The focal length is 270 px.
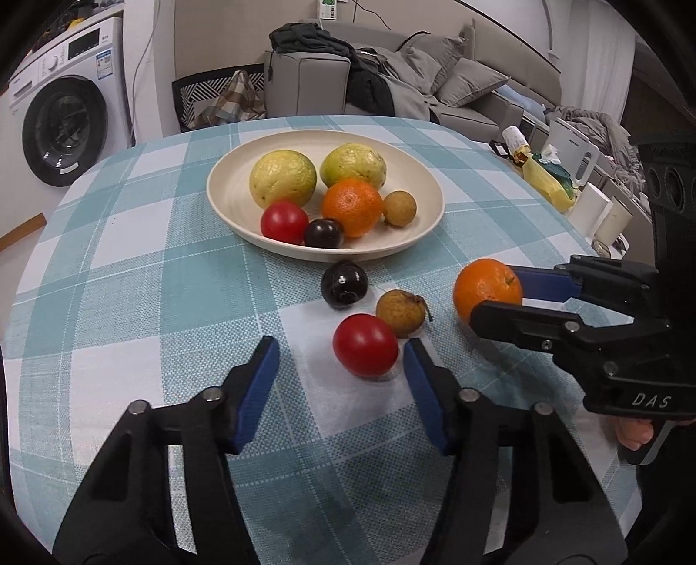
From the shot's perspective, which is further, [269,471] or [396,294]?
[396,294]

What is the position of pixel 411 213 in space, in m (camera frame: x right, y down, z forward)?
(0.052, -0.044, 0.190)

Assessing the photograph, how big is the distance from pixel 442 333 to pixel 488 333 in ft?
0.144

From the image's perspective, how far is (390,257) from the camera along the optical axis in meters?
0.189

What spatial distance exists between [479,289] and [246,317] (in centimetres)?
12.4

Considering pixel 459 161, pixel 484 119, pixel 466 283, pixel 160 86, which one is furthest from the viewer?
pixel 484 119

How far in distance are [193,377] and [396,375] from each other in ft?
0.349

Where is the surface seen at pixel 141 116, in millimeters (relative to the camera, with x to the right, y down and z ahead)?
(-786, -616, 695)

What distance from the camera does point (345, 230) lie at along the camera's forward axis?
0.574 ft

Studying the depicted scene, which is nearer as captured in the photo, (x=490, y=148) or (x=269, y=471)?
(x=269, y=471)

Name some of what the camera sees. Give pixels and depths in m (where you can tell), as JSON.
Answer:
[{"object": "longan", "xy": [400, 312], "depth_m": 0.133}, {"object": "plate", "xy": [226, 209]}, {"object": "plum", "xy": [344, 285], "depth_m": 0.142}]

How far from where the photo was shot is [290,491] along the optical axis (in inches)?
3.43

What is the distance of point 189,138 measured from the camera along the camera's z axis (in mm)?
305

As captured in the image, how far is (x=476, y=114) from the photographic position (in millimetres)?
1185

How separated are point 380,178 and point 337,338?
0.427ft

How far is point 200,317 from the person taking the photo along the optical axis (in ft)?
0.457

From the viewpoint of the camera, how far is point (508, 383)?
0.430 feet

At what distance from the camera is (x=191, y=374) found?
116mm
